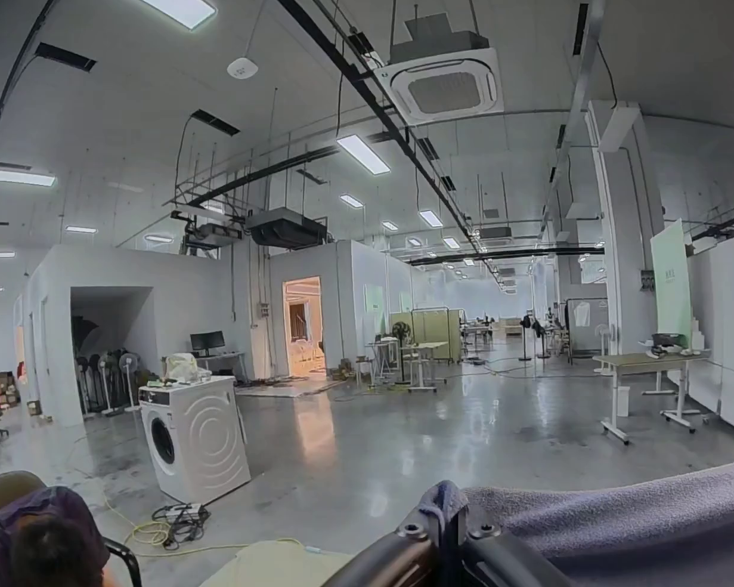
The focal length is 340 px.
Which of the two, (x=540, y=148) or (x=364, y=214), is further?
(x=364, y=214)

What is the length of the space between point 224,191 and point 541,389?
609.2cm

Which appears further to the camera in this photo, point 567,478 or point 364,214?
point 364,214

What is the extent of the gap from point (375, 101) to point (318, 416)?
3.92 m

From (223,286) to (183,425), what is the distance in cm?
597.6

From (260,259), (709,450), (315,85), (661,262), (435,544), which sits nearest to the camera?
(435,544)

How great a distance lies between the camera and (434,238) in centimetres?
771.4

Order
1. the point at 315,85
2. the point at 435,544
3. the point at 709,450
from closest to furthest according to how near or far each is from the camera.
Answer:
the point at 435,544 → the point at 709,450 → the point at 315,85

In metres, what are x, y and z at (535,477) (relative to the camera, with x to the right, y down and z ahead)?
(1.143, 1.273, 1.911)

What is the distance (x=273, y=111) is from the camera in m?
5.33

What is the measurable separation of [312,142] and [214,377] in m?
4.51

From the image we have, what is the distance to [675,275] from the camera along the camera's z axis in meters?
2.69

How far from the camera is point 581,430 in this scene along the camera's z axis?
2.57 meters

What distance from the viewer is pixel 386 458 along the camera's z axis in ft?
8.80

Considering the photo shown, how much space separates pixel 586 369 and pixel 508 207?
13.689 ft

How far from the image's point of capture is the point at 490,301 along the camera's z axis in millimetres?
6786

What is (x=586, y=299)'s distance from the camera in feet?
18.95

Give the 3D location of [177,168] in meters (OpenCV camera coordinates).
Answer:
(-3.931, -2.648, 6.201)

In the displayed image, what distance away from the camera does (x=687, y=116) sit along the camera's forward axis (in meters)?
3.79

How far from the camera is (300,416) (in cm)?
440.2

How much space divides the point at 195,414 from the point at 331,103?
4933 millimetres

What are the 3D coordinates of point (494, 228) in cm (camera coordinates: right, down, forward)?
(276.7, -153.9, 719.3)
